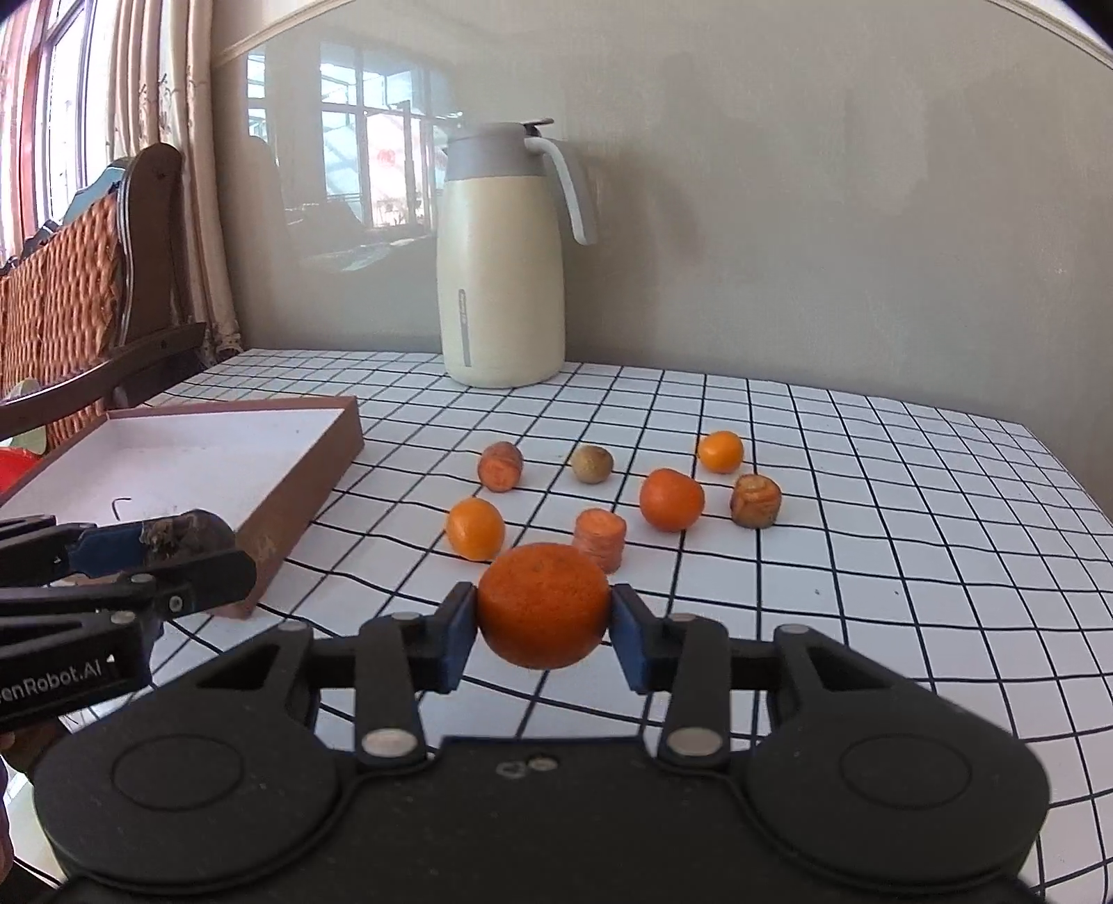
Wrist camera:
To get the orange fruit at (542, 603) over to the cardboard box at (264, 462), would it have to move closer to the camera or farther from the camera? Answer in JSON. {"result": "farther"}
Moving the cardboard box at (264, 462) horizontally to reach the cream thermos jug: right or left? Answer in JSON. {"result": "right"}
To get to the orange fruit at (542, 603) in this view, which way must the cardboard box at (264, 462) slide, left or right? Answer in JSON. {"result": "right"}
